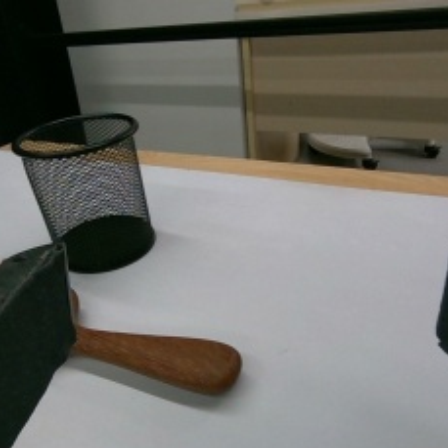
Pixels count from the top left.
Operator: Let's figure out how wide the cup is. (in millimeters) Leave out the unit.
Robot: 75
Operator: How much distance lies between the cup at (77, 151) and the brown wooden paddle hairbrush at (192, 362), point to point (millimeters)? Leave out the unit.
Robot: 153
Operator: Determine the length of the cup. (in millimeters) Leave out the unit.
Robot: 126
